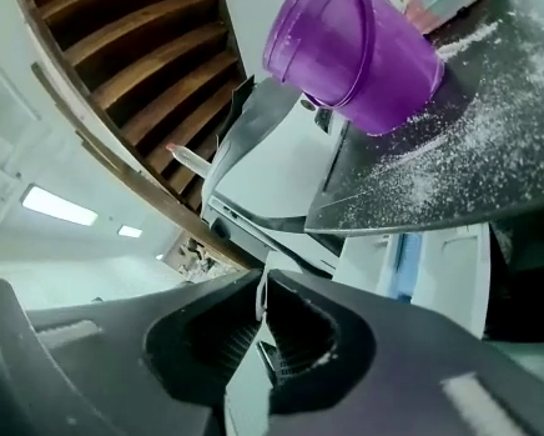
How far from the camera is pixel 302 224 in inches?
20.90

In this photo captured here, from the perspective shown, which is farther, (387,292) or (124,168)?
(124,168)

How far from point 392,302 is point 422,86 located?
7.52 inches

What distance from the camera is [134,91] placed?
754 mm

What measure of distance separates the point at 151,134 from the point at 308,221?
1.22 metres

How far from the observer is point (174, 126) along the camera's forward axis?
46.89 inches

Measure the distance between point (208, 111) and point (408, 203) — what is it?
159.7 centimetres

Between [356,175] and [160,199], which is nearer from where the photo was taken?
[356,175]

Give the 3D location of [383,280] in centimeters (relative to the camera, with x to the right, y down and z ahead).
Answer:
(10.2, 6.1, 16.2)

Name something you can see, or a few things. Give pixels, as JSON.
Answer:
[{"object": "white detergent drawer", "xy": [439, 265]}]

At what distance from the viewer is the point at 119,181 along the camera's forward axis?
124.3 cm

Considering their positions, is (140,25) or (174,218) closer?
(140,25)

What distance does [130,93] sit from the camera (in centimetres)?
73.6

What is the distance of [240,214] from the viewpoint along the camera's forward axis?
611 mm

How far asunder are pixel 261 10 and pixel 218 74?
0.59 m

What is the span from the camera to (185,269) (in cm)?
458.8

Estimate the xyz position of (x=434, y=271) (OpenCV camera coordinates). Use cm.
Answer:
(12.6, 4.8, 12.3)

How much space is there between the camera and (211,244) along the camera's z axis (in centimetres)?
146.5
